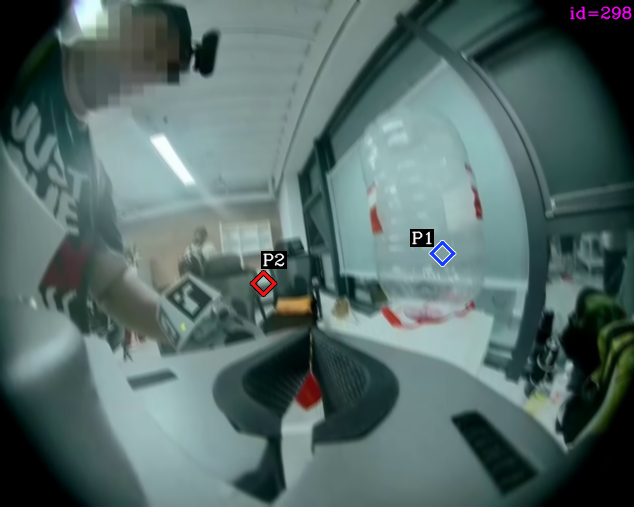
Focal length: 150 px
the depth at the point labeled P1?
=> 0.192 m.
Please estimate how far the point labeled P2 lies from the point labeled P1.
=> 3.355 m.
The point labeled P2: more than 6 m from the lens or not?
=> No.
